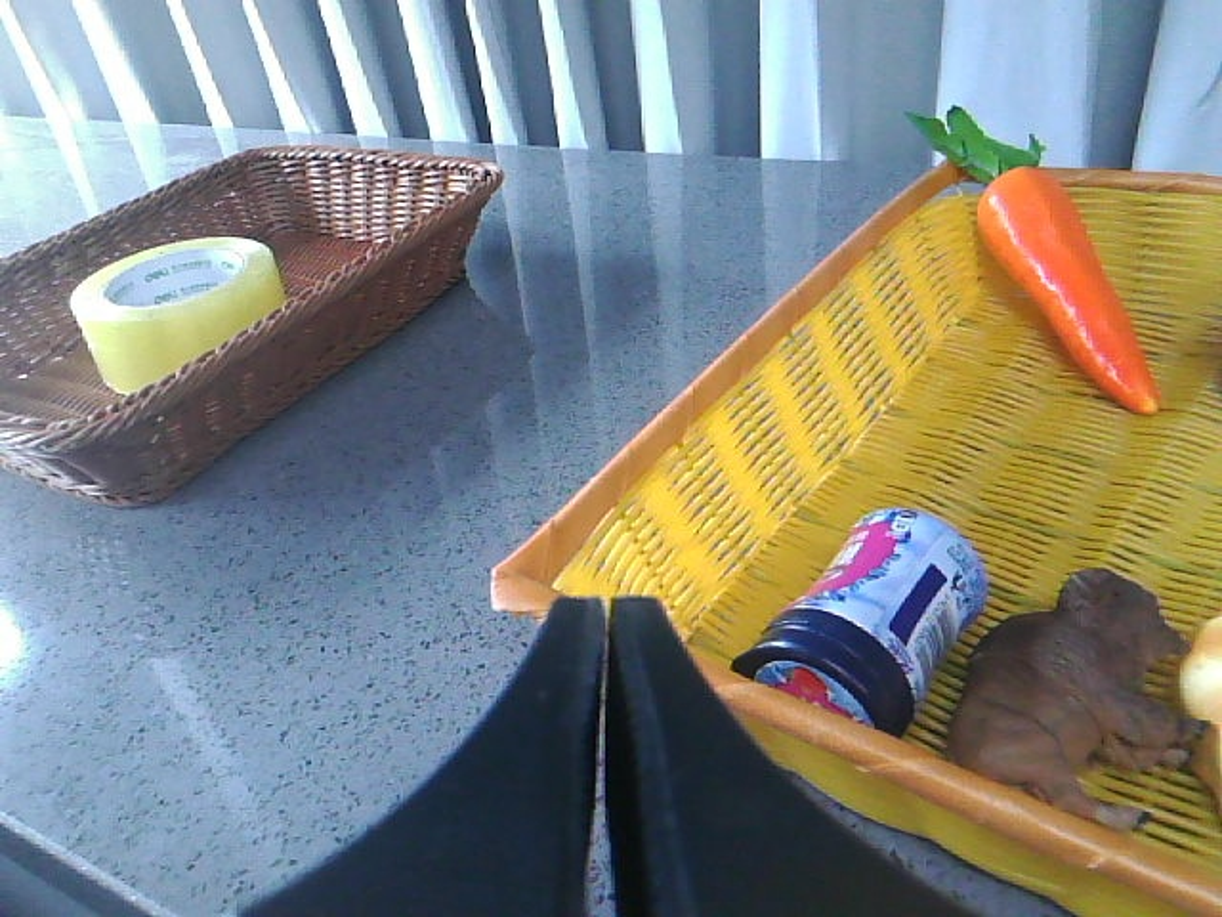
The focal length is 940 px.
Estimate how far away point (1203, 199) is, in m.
0.46
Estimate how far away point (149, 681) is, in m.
0.37
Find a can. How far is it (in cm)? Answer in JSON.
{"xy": [860, 648], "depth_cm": 26.5}
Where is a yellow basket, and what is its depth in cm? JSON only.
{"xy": [905, 381], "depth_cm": 45.7}
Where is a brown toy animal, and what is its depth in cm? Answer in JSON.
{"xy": [1054, 702], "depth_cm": 26.8}
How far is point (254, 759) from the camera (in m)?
0.34
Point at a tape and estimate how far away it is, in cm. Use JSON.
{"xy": [167, 304], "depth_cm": 51.5}
